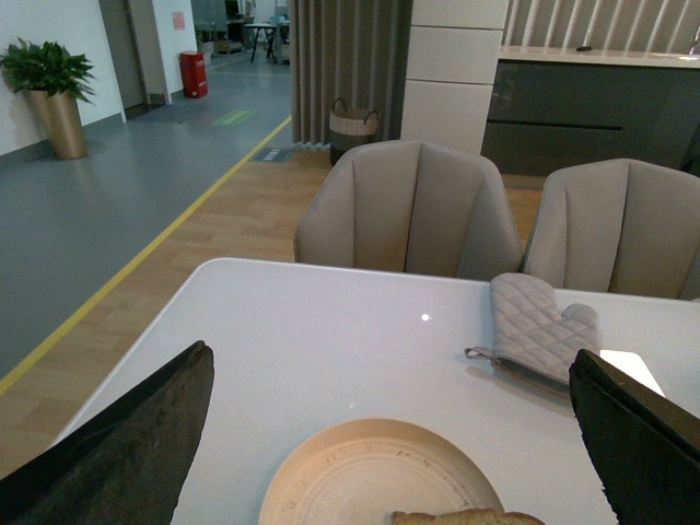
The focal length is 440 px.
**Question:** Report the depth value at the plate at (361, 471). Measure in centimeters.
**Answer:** approximately 44.6 cm

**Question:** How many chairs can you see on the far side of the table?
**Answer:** There are two chairs on the far side of the table.

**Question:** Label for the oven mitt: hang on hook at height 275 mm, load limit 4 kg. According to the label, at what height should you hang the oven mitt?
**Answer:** At 275 mm

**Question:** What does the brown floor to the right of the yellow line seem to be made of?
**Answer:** It seems to be made of wood or a wood-look material.

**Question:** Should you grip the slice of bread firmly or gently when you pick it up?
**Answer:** Gently

